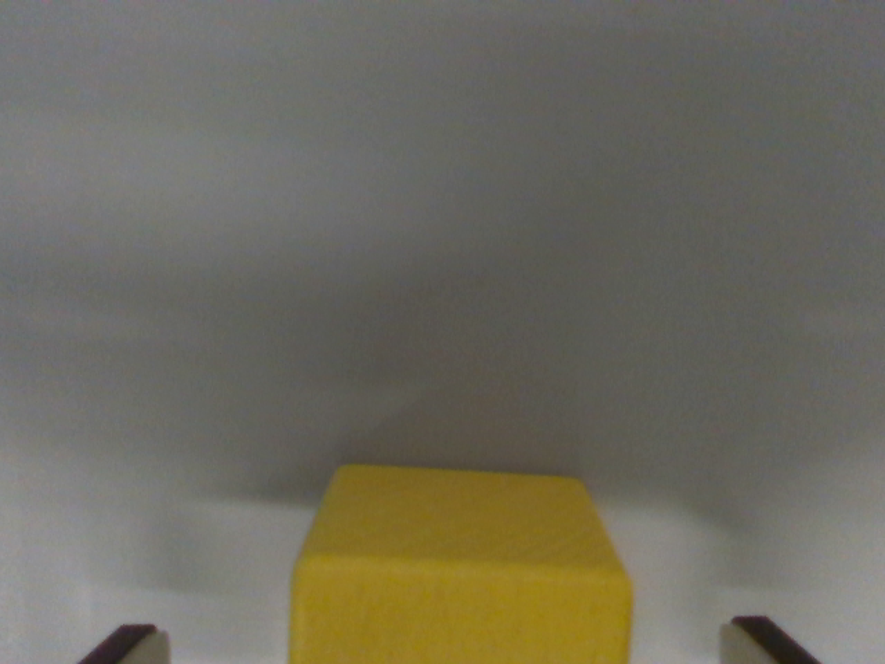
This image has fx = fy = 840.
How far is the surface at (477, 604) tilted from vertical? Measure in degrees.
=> about 89 deg
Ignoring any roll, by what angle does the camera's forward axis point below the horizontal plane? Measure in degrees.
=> about 83 deg
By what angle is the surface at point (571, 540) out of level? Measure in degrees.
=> about 89 deg
